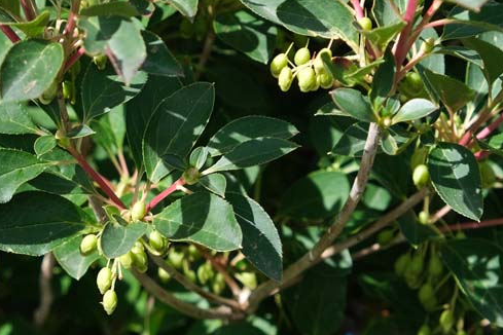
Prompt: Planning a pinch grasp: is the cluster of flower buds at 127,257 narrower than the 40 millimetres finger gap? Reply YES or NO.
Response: YES

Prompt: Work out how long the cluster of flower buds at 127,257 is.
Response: roughly 34 millimetres

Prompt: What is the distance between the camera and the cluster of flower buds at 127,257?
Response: roughly 603 millimetres

